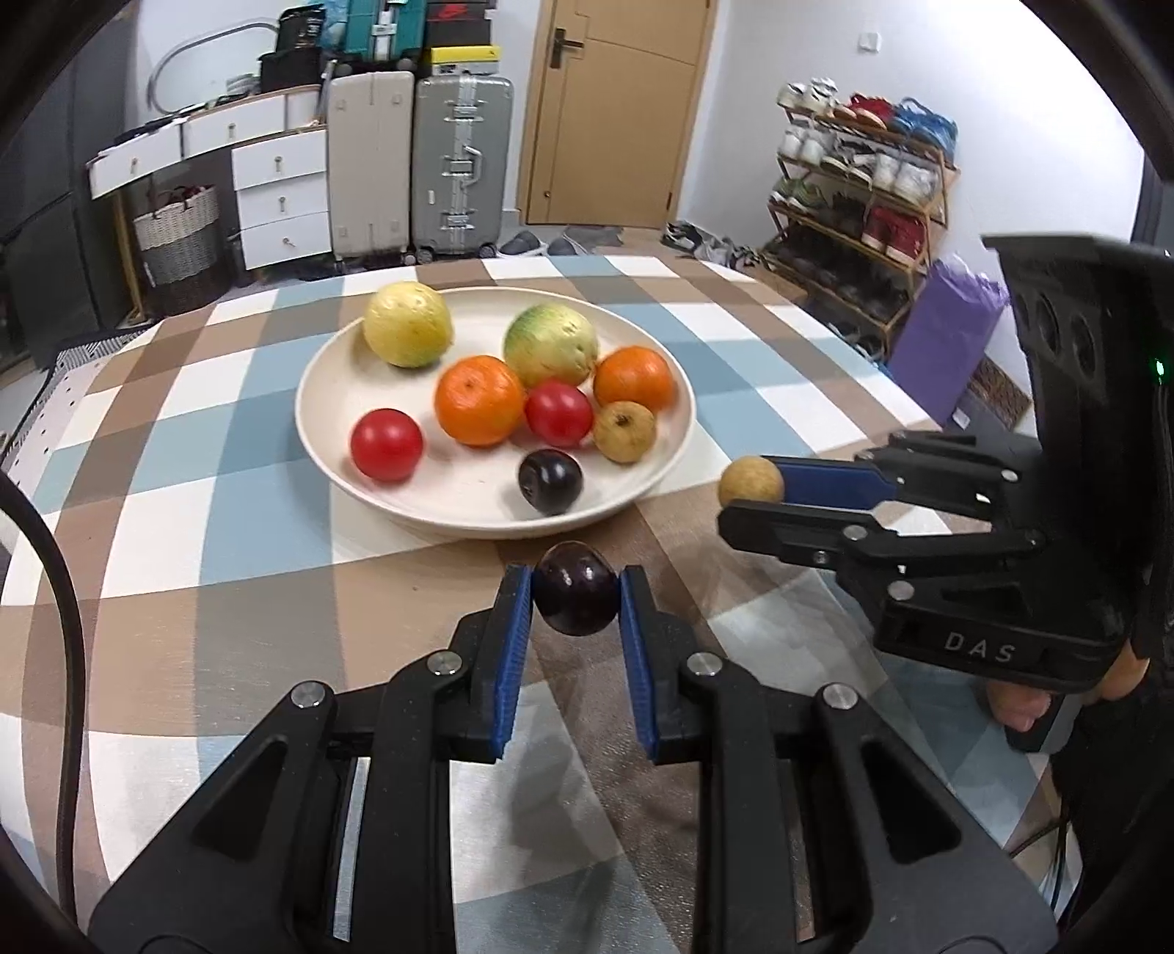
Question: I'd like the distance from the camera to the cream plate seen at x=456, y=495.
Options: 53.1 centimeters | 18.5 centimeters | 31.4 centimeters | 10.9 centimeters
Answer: 18.5 centimeters

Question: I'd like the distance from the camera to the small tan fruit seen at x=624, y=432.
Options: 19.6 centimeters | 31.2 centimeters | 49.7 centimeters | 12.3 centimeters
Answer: 19.6 centimeters

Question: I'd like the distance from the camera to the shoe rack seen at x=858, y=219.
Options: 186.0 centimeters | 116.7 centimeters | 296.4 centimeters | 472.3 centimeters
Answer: 116.7 centimeters

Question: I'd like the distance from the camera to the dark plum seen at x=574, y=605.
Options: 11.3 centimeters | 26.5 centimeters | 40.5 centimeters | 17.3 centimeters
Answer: 11.3 centimeters

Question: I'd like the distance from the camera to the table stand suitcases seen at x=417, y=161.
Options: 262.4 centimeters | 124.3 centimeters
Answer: 124.3 centimeters

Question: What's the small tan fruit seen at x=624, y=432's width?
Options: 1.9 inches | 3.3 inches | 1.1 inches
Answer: 1.1 inches

